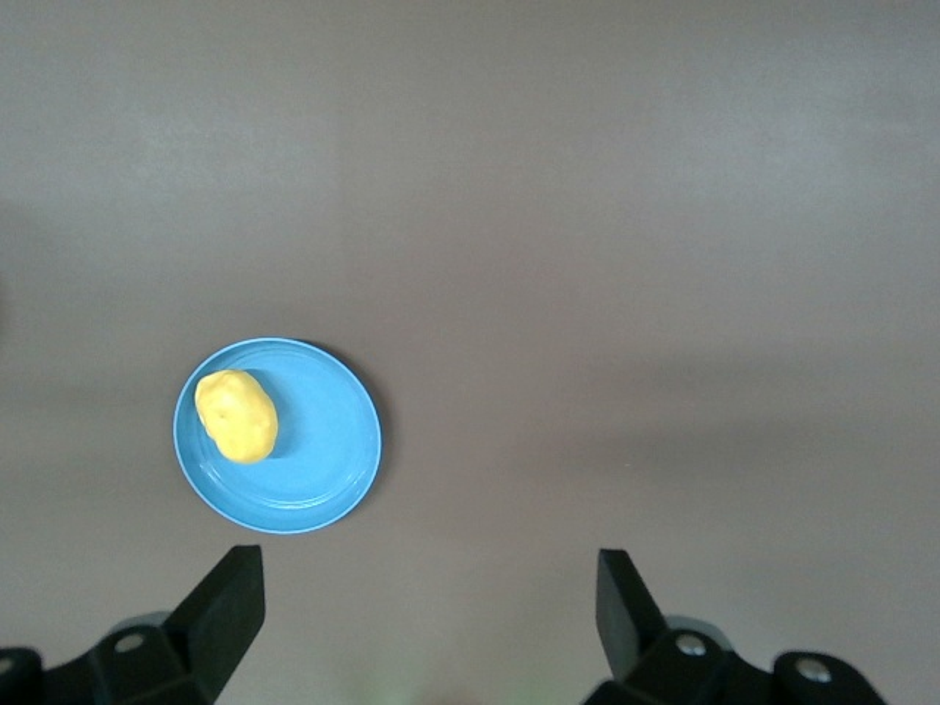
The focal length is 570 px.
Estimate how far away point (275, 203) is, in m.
0.521
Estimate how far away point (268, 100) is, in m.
0.503
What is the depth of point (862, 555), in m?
0.589
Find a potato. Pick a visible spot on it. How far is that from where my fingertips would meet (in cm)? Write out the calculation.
Where the fingertips would meet: pixel (436, 561), depth ≈ 16.4 cm
Potato: pixel (235, 416), depth ≈ 50.6 cm
Ahead = object depth − fingertip depth = 50.6 − 16.4 = 34.2 cm
Right of the fingertips ≈ -20.2 cm
Down from the fingertips ≈ -0.5 cm
Distance = √(ahead² + right² + down²) = √(34.2² + (-20.2)² + (-0.5)²) = 39.7 cm
